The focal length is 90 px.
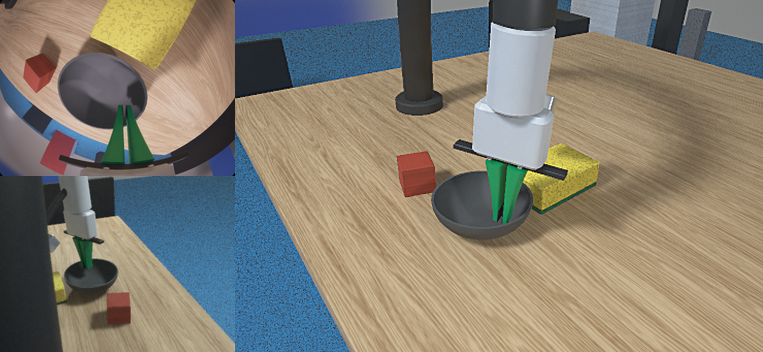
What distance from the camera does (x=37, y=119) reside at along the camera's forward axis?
127.8 cm

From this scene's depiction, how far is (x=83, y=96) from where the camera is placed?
0.477 ft

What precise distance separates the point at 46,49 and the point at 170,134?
0.365 meters

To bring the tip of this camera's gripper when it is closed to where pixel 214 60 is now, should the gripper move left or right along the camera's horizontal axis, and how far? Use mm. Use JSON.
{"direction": "right", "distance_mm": 175}

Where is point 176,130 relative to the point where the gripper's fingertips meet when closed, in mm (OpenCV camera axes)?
(160, 93, 75)

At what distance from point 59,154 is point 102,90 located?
96.38 inches

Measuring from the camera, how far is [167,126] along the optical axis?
0.612 feet

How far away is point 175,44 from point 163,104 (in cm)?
10.7

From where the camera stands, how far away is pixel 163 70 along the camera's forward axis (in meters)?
0.120

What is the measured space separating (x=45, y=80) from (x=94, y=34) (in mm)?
118

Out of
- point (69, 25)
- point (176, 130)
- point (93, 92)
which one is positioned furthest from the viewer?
point (176, 130)

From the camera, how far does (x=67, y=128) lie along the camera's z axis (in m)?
1.697

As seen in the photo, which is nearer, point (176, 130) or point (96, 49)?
point (96, 49)

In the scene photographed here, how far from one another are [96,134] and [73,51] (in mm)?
215

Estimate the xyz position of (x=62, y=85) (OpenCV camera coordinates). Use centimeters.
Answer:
(-7.7, -0.3, 10.9)

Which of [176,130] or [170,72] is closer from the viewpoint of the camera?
[170,72]

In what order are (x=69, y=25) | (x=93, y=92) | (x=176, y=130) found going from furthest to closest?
1. (x=176, y=130)
2. (x=93, y=92)
3. (x=69, y=25)

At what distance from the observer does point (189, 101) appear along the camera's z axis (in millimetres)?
146

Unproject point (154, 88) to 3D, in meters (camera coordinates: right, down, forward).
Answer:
(0.059, 0.000, 0.137)

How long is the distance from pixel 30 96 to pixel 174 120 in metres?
0.401

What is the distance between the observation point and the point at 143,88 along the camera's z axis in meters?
0.095

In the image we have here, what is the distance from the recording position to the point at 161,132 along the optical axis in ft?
0.657

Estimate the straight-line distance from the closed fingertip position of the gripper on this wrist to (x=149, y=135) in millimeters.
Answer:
153

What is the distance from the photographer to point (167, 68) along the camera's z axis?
118 millimetres

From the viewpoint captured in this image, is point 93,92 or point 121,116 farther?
point 93,92

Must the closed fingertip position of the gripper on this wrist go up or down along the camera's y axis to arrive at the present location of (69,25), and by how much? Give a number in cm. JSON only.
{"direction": "up", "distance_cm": 12.0}

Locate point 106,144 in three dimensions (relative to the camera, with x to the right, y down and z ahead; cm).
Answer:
(-27.8, 141.6, 191.3)
